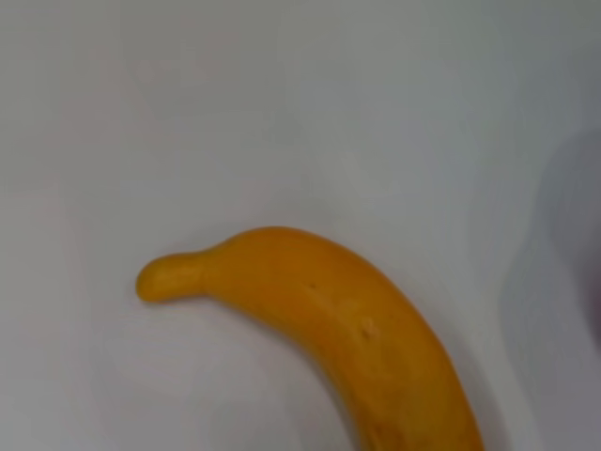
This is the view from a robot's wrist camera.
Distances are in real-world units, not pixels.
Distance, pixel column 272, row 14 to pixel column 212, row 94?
4.6 cm
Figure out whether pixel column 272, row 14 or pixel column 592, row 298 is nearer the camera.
pixel column 592, row 298
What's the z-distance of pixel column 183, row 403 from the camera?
19.4 cm
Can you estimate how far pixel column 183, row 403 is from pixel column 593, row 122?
18.9 cm
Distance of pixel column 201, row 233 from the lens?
21.4 cm
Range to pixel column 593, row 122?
22.8 cm
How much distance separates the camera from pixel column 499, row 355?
19.8 cm
